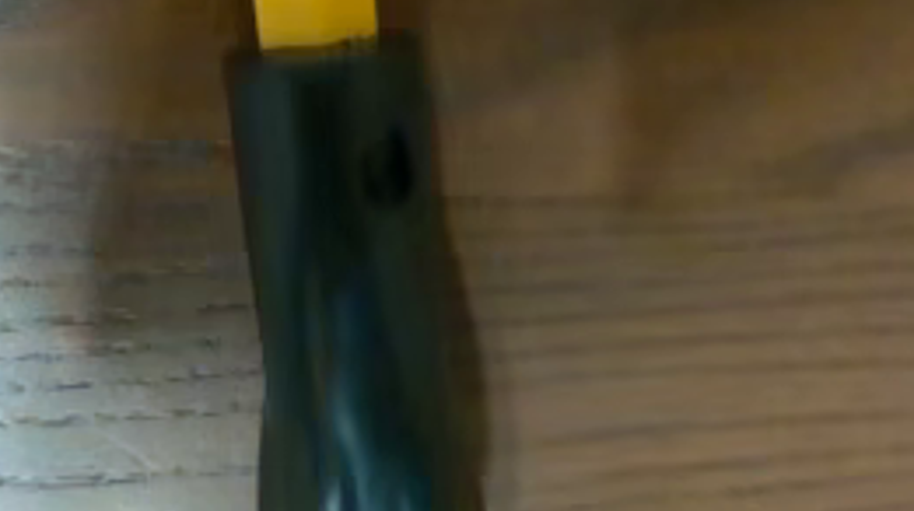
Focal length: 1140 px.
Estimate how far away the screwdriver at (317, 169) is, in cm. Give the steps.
Actual size ≈ 1.8 cm
Edge pixels: (241, 175), (436, 161)
Size in pixels = √((436 - 241)² + (175 - 161)²) = 196 px
Depth = focal length · actual size / size in pixels = 1140 · 1.8 / 196 = 10.5 cm
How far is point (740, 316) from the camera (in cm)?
12.9
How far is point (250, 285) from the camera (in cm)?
12.2
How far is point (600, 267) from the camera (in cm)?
12.5
